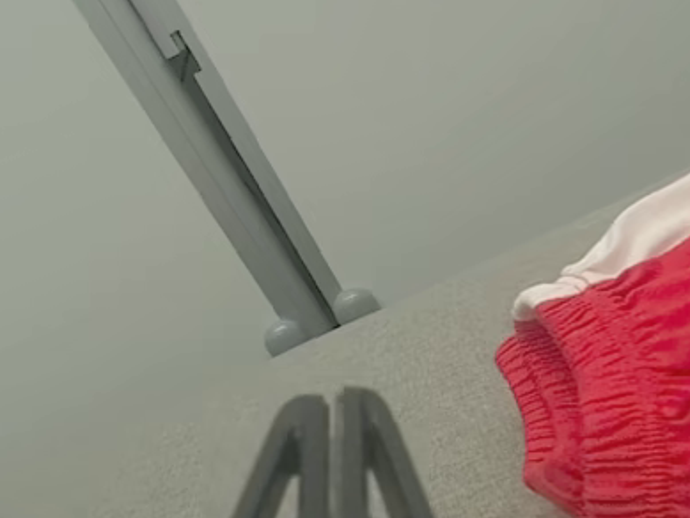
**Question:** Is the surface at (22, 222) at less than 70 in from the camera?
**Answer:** Yes.

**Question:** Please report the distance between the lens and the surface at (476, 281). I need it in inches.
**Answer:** 17.5 in.

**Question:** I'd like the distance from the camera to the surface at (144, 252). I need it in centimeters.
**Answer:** 78.0 cm.

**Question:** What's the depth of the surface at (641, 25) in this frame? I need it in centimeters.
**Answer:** 70.4 cm.

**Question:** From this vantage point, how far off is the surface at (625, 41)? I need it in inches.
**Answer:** 28.0 in.

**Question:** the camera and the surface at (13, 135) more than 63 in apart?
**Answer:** No.

